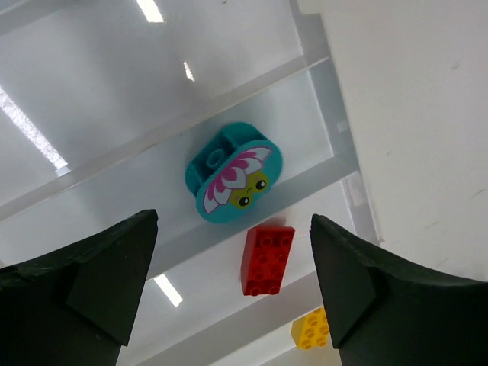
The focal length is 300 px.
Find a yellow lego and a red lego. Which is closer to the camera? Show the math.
Yellow lego: at (313, 329), depth ≈ 28.8 cm
Red lego: at (266, 260), depth ≈ 23.2 cm
Depths: 23.2 < 28.8
Answer: red lego
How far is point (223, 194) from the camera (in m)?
0.184
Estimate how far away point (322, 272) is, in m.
0.125
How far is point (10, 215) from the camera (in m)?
0.189
